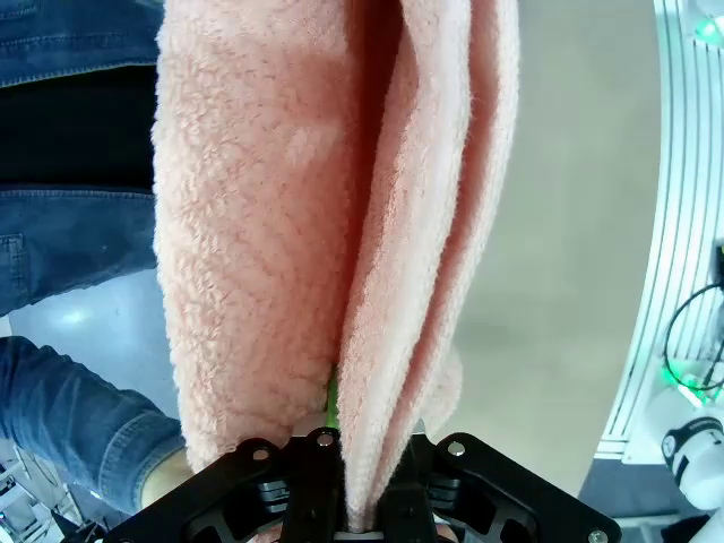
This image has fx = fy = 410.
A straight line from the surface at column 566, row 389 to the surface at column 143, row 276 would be 185 cm long.
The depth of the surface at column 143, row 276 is 179 cm.
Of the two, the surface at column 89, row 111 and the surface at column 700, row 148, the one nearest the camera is the surface at column 89, row 111.
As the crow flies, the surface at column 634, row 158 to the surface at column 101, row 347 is 249 cm.
